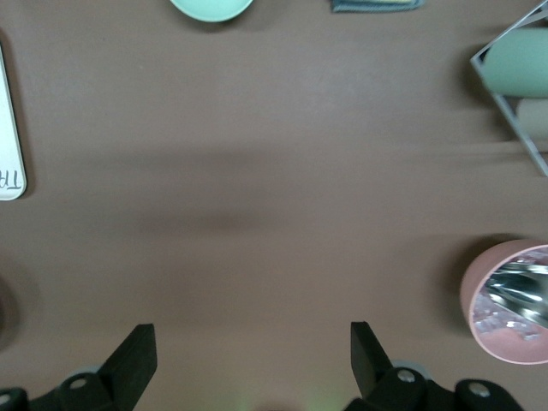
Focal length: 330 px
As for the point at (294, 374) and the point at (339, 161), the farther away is the point at (294, 374).
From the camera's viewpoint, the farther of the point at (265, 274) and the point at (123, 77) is the point at (265, 274).
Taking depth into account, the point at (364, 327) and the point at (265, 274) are 442 mm apart.
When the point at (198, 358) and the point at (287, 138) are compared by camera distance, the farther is the point at (198, 358).
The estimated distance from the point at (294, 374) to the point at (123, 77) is 592 mm.
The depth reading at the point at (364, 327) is 138 mm.
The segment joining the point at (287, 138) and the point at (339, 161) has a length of 89 mm.
